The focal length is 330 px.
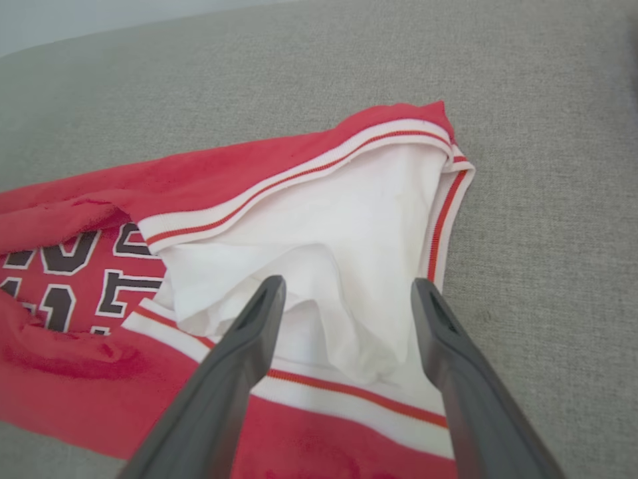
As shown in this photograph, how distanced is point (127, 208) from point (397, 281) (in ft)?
0.506

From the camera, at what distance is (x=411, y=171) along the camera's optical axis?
0.150 meters

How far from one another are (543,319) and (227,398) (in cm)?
12.9

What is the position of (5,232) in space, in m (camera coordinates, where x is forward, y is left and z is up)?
(0.217, 0.197, 0.004)

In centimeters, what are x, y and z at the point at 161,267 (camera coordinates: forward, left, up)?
(19.3, 8.8, -1.6)

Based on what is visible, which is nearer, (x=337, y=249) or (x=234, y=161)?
(x=337, y=249)

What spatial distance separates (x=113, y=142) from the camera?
26.1 centimetres

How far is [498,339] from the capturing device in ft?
0.435

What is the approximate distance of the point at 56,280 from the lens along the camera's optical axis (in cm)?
21.3

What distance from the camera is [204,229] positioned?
17.3 cm

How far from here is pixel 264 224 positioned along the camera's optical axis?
0.168 m

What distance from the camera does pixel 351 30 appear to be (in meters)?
0.257

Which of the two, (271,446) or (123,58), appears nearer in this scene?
(271,446)

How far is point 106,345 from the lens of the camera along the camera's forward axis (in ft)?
0.568

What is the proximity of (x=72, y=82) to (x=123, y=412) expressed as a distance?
12.66 inches

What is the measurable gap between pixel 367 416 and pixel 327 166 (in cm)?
11.0

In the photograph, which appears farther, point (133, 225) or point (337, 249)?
point (133, 225)

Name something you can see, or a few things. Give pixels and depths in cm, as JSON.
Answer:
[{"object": "white sleeve", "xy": [339, 199], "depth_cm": 15.8}]
